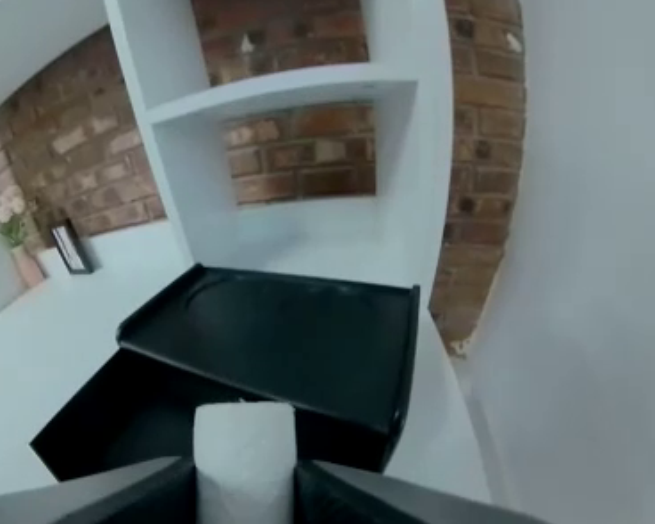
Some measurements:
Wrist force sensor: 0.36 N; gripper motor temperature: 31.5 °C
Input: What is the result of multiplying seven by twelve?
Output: Seven multiplied by twelve is eighty-four.
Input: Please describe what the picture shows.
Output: The picture shows a gripper holding a white cylindrical object in front of a black container and a black tray-like piece on a white surface, with white shelving and exposed brickwork behind.
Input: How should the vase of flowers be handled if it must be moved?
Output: It should be gripped gently around its body and kept upright so that the flowers are not disturbed.
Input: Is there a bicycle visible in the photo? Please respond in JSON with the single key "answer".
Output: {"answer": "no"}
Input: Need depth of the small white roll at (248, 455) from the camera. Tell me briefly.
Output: Roughly 73 mm from the viewpoint.
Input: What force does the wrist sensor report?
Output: The wrist sensor reports a force of 0.36 N.
